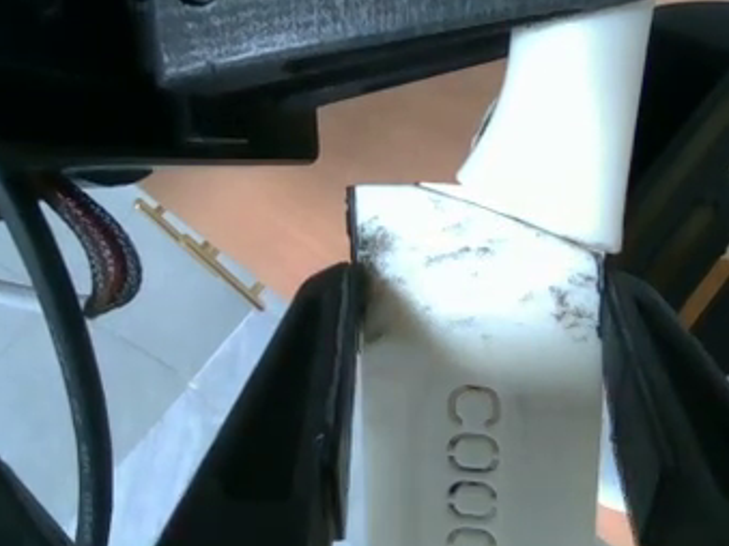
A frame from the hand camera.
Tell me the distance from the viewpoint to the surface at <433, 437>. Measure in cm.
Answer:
15 cm.
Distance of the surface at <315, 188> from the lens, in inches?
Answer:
23 in.
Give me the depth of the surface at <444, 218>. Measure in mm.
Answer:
147 mm.
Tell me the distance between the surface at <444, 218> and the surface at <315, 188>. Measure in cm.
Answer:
44 cm.
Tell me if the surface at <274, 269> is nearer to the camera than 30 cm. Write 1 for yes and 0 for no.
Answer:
0
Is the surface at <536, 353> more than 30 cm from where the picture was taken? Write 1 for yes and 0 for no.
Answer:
0
